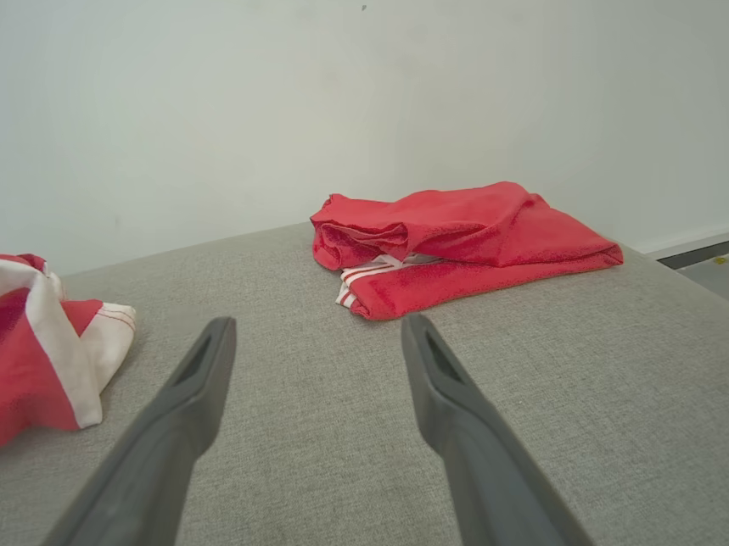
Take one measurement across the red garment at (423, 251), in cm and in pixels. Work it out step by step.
True size ≈ 22.7 cm
Edges: (317, 260), (604, 238)
Apparent size = √((604 − 317)² + (260 − 238)²) = 288 px
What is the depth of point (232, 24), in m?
0.490
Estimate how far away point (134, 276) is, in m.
0.386
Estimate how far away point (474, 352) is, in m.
0.248
